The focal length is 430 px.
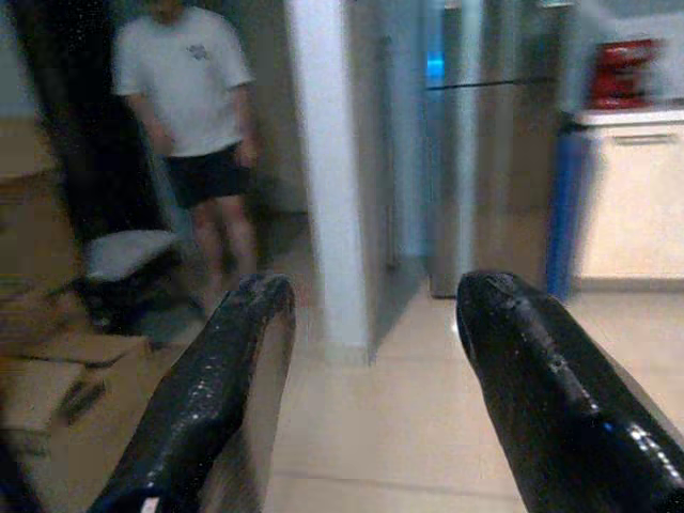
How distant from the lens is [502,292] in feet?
0.270

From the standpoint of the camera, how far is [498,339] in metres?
0.078

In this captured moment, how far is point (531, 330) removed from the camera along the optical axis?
7.1cm

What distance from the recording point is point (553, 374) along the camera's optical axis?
63 mm

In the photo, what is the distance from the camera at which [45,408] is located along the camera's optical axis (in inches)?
35.70

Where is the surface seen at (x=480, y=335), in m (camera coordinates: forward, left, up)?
(0.086, -0.027, -0.017)

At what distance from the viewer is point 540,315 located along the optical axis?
0.237 ft

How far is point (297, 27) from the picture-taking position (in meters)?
1.101

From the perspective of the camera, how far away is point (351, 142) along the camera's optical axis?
1178 mm

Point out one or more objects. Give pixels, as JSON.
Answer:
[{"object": "person", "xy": [182, 96]}]

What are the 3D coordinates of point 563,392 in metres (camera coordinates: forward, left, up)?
(0.060, -0.031, -0.020)
